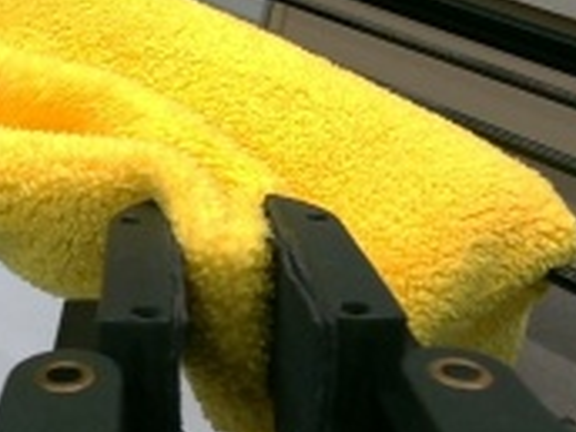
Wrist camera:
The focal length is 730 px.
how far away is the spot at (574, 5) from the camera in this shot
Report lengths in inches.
48.3
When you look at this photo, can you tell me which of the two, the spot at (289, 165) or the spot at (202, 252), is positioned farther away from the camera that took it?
spot at (289, 165)
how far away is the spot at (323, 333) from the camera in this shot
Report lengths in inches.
2.9
